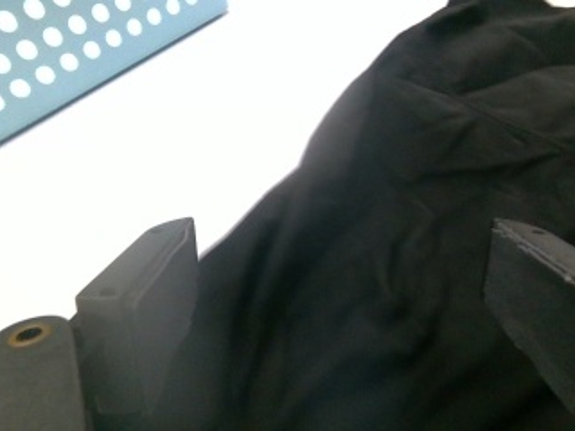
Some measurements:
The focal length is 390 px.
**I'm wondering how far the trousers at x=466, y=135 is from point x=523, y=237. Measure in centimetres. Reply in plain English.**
Roughly 9.9 centimetres in a straight line.

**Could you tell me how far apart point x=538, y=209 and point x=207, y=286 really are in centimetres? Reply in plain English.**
roughly 13.7 centimetres

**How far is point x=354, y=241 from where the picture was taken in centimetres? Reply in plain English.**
I'd estimate 16.3 centimetres.

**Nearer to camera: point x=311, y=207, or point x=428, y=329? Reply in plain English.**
Closer: point x=428, y=329

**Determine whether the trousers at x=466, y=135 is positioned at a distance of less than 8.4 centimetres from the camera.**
No.

